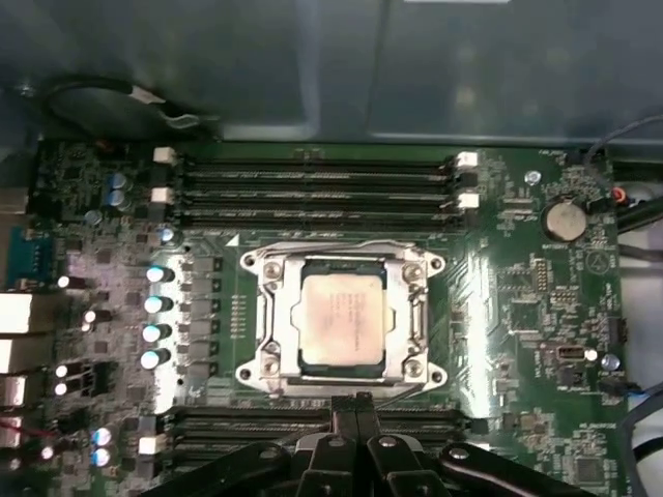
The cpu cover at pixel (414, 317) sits 20.0 cm from the camera.
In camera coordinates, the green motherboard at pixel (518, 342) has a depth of 20.5 cm.
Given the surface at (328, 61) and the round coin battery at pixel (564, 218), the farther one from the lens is the round coin battery at pixel (564, 218).
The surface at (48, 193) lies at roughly 20.9 cm from the camera.
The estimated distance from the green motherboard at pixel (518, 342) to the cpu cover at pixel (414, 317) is 5.5 cm.
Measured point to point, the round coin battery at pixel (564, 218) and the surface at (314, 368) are 14.6 cm apart.
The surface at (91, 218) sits 20.8 cm from the camera.
